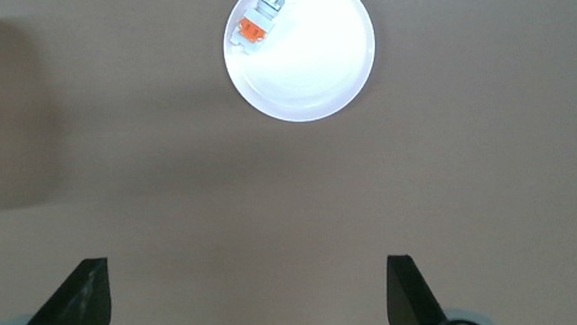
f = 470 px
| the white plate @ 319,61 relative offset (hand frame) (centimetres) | right 6.5, then up 5.1, then forward 43.1 |
